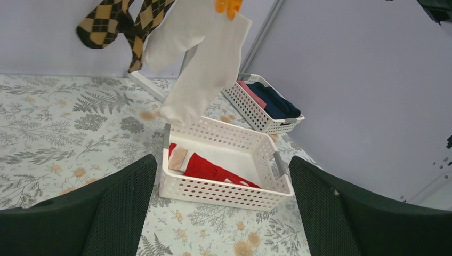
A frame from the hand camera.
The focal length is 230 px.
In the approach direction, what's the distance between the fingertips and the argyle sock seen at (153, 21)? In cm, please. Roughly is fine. 41 centimetres
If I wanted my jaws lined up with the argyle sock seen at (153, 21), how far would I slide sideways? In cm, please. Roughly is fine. Left by 16 centimetres
